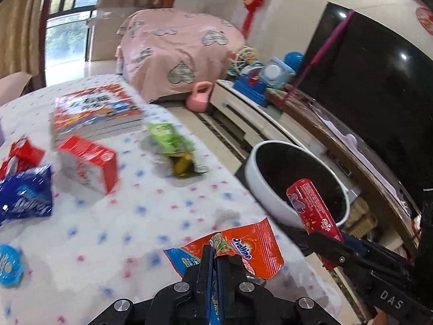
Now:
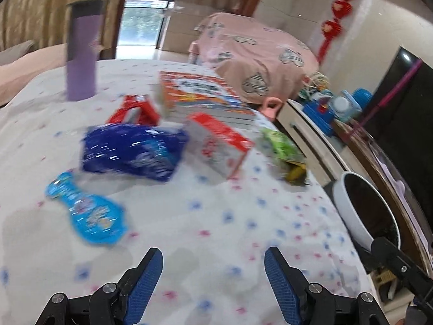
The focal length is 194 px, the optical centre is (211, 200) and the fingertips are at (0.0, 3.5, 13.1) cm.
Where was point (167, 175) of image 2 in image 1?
[48, 209]
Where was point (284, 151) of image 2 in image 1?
[172, 143]
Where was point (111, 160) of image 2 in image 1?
[4, 212]
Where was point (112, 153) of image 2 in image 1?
[1, 207]
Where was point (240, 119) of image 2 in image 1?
[125, 123]
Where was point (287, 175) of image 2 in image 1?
[173, 169]
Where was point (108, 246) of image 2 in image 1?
[16, 286]
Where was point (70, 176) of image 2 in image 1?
out of view
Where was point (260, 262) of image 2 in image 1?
[136, 279]
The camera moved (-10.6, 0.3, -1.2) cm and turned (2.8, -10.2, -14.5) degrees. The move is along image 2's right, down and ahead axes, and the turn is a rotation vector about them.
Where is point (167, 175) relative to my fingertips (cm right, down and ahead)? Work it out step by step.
In image 1: (48, 209)
Lens distortion: too large to triangulate
Depth by eye: about 20.4 cm
Right of the camera: about -4.7 cm
Down from the camera: about -2.8 cm
Offset = (right, down, depth) - fingertips = (-4.7, -2.8, 20.4) - (0.0, 3.5, 13.1) = (-4.7, -6.3, 7.3) cm
Would closing now pinch that exact spot? no
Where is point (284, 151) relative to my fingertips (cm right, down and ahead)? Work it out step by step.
In image 1: (172, 143)
Lens distortion: too large to triangulate
Depth by eye: about 28.8 cm
Right of the camera: about 11.8 cm
Down from the camera: about -8.0 cm
Offset = (right, down, depth) - fingertips = (11.8, -8.0, 28.8) - (0.0, 3.5, 13.1) = (11.8, -11.5, 15.7) cm
Would closing now pinch that exact spot? no
